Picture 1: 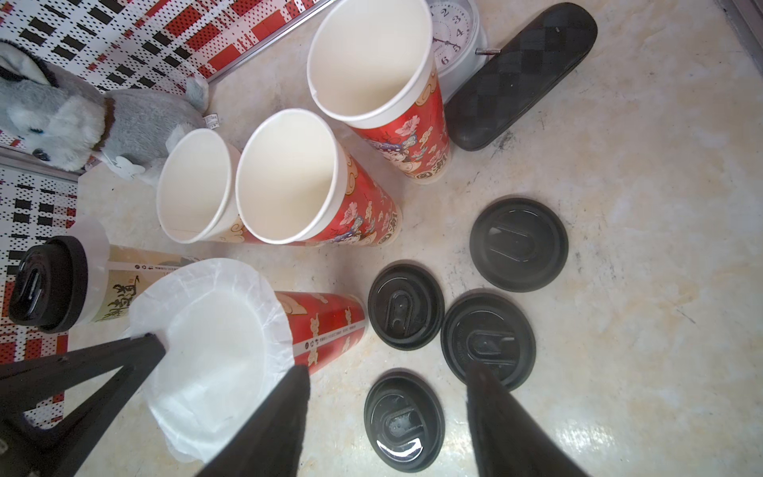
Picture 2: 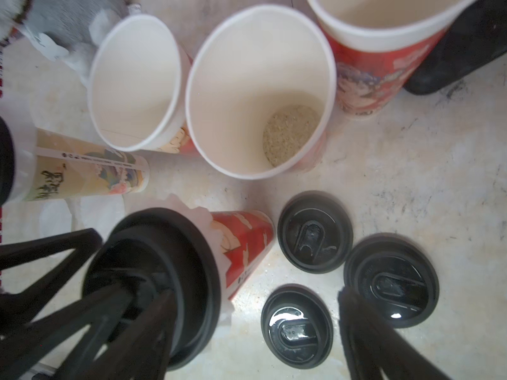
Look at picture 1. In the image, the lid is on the right.
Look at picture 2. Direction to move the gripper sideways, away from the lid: left.
